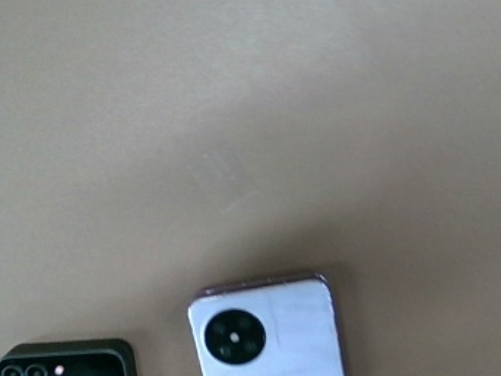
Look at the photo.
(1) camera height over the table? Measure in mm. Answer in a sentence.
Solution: It's 285 millimeters up.
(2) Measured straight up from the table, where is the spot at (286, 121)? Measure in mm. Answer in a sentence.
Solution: It's 0 millimeters up.
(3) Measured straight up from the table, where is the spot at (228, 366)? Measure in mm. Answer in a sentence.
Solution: Its height is 16 millimeters.
